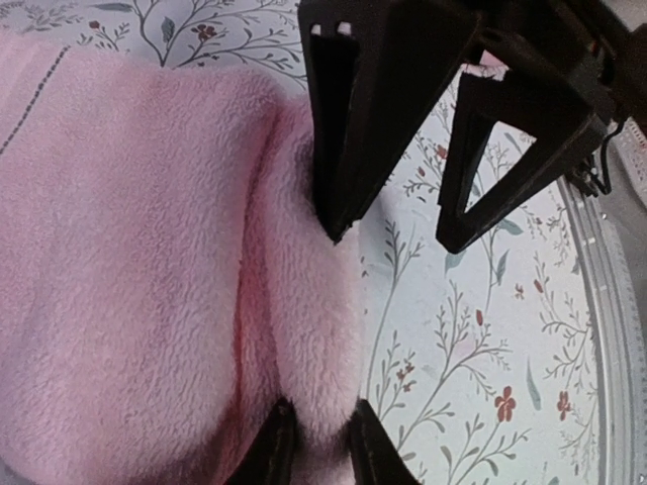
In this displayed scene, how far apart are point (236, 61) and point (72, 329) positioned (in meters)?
0.16

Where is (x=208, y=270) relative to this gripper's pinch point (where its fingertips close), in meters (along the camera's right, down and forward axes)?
(-0.034, -0.042, 0.005)

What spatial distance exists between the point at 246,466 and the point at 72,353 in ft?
0.19

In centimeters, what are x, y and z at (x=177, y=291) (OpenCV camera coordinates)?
(-4.2, 1.6, 9.3)

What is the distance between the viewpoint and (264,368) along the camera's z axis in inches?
3.64

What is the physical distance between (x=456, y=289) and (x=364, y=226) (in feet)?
0.19

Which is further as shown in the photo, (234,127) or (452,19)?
(234,127)

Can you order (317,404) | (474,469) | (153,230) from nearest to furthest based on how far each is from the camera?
(317,404) → (153,230) → (474,469)

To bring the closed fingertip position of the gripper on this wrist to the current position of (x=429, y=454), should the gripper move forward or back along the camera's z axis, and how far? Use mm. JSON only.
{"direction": "forward", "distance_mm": 23}

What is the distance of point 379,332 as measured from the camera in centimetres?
13.3

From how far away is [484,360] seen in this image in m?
0.15

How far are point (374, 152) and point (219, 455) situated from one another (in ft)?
0.31

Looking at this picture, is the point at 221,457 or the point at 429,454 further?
the point at 429,454

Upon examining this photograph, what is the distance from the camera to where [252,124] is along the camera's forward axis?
124 mm

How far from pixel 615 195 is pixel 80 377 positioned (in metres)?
0.59

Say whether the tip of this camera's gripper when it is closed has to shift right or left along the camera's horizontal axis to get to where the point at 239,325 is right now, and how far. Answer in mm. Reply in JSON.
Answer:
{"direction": "left", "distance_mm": 25}

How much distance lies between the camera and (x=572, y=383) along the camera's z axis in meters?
0.17

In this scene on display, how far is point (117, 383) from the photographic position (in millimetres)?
78

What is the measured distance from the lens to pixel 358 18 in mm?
68

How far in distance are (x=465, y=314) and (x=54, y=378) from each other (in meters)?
0.17

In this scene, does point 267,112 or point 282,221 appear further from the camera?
point 267,112

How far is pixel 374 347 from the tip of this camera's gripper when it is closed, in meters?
0.04

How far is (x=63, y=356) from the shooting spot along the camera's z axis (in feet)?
0.24

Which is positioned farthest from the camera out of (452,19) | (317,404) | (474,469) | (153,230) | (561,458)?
(561,458)

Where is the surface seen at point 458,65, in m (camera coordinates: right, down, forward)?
(0.030, -0.038, 0.065)

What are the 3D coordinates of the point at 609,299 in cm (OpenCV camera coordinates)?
(26.4, 5.6, 23.6)

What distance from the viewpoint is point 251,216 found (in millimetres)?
112
